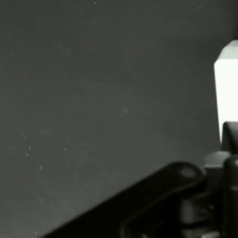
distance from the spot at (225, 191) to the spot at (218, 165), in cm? Around 3.6 cm.
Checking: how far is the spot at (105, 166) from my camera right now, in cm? 31.5 cm, roughly.
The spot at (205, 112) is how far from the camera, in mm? 251 mm, roughly.
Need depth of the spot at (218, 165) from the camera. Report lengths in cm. Maybe 14.0 cm.
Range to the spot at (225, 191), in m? It's roughly 0.104 m from the lens.
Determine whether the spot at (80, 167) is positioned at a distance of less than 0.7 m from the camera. Yes
